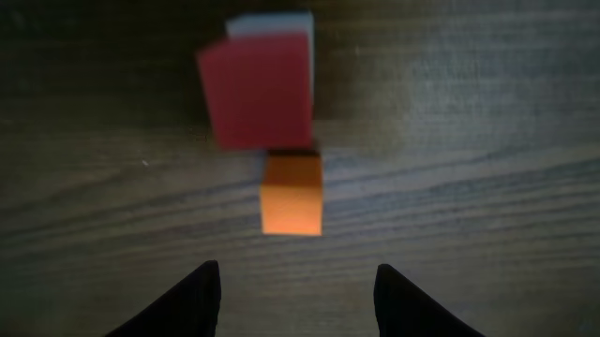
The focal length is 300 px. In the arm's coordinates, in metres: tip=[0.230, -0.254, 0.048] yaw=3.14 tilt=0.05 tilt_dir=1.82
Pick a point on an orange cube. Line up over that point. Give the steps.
Orange cube: pixel (292, 195)
Where the gripper would land: (298, 212)
Offset right in the image ≈ -0.002 m
Offset up in the image ≈ 0.009 m
Image right, in the arm's axes = (cos(yaw), sin(yaw)) = (cos(3.14), sin(3.14)) = (-1.000, 0.002)
Image up, in the arm's axes = (-sin(yaw), cos(yaw)) = (-0.002, -1.000)
Move = offset right * image right + offset up * image up = -0.002 * (-1.000, 0.002) + 0.009 * (-0.002, -1.000) = (0.002, -0.009) m
Target = tip + move = (0.230, -0.254) + (0.002, -0.009) = (0.232, -0.263) m
Length of the move = sqrt(0.002^2 + (-0.009)^2) = 0.009 m
Already lined up (within 0.02 m)? 0.009 < 0.02, so yes
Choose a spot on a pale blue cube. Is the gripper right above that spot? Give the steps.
Pale blue cube: pixel (272, 22)
Where the gripper would land: (298, 212)
Offset right in the image ≈ -0.008 m
Offset up in the image ≈ 0.071 m
Image right, in the arm's axes = (cos(yaw), sin(yaw)) = (cos(3.14), sin(3.14)) = (-1.000, 0.002)
Image up, in the arm's axes = (-sin(yaw), cos(yaw)) = (-0.002, -1.000)
Move = offset right * image right + offset up * image up = -0.008 * (-1.000, 0.002) + 0.071 * (-0.002, -1.000) = (0.008, -0.071) m
Target = tip + move = (0.230, -0.254) + (0.008, -0.071) = (0.238, -0.325) m
Length of the move = sqrt(0.008^2 + (-0.071)^2) = 0.071 m
Lined up (within 0.02 m)? 0.071 >= 0.02, so no
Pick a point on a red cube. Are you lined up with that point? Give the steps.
Red cube: pixel (258, 89)
Where the gripper would land: (298, 212)
Offset right in the image ≈ -0.008 m
Offset up in the image ≈ 0.059 m
Image right, in the arm's axes = (cos(yaw), sin(yaw)) = (cos(3.14), sin(3.14)) = (-1.000, 0.002)
Image up, in the arm's axes = (-sin(yaw), cos(yaw)) = (-0.002, -1.000)
Move = offset right * image right + offset up * image up = -0.008 * (-1.000, 0.002) + 0.059 * (-0.002, -1.000) = (0.008, -0.059) m
Target = tip + move = (0.230, -0.254) + (0.008, -0.059) = (0.238, -0.313) m
Length of the move = sqrt(0.008^2 + (-0.059)^2) = 0.060 m
Lined up (within 0.02 m)? 0.060 >= 0.02, so no
